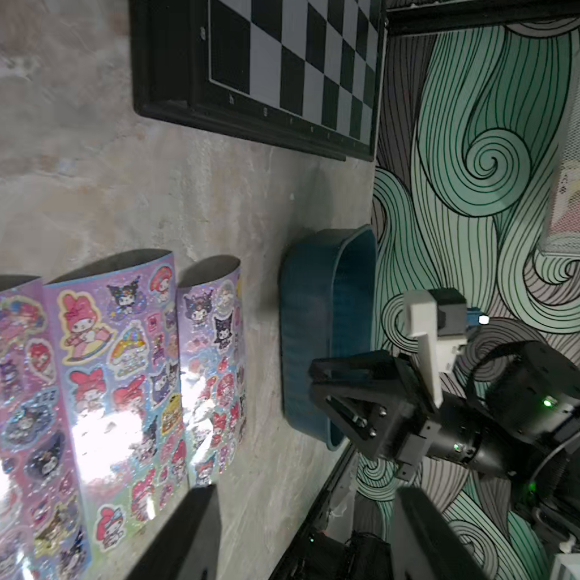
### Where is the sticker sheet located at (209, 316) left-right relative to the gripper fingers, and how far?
Left 3.1 in

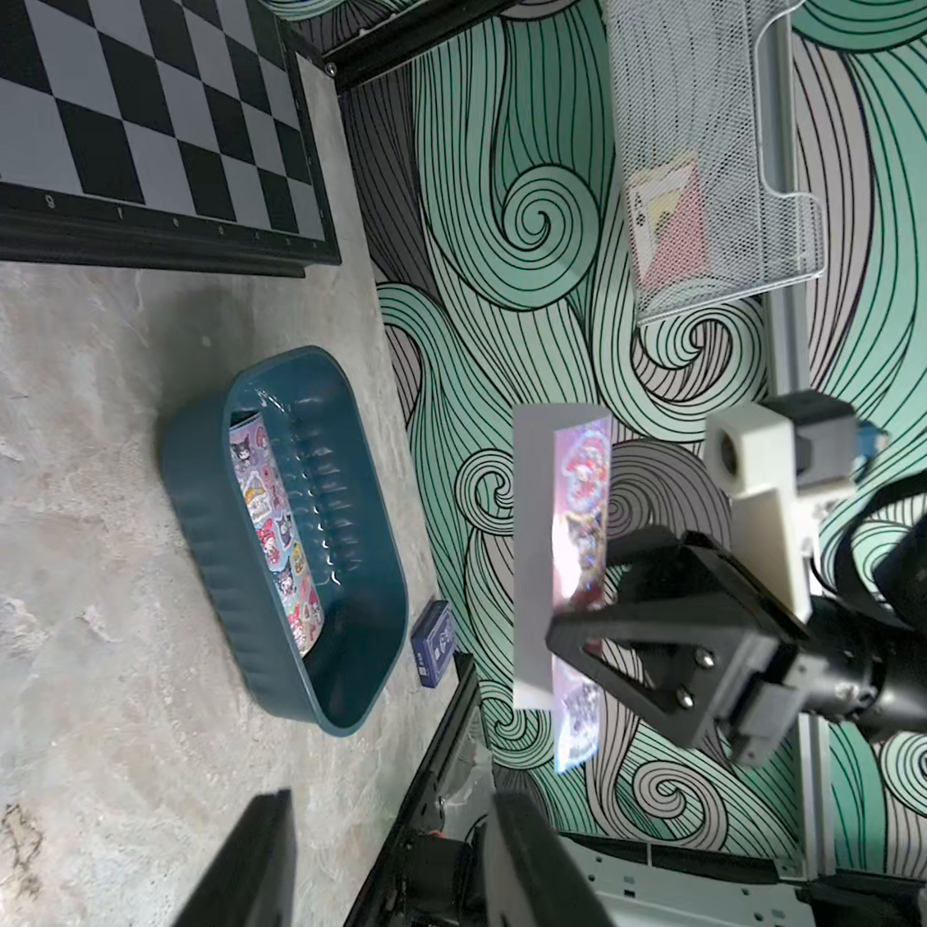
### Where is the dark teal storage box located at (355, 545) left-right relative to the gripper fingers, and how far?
Left 1.2 in

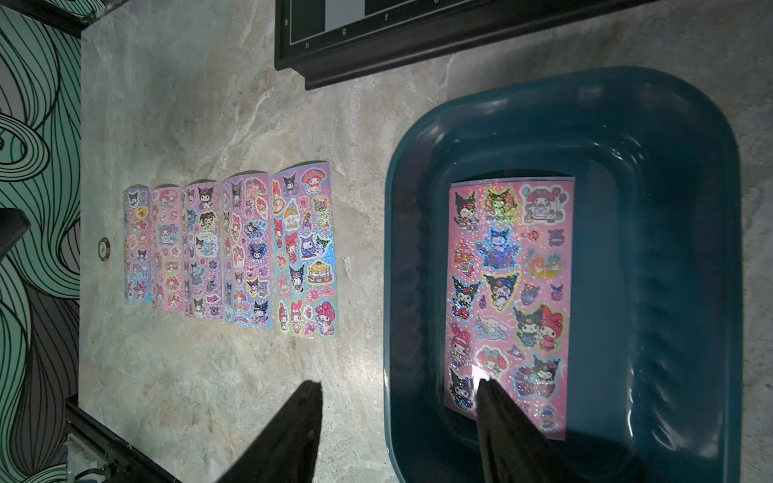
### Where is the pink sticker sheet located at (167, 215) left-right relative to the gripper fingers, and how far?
Left 12.9 in

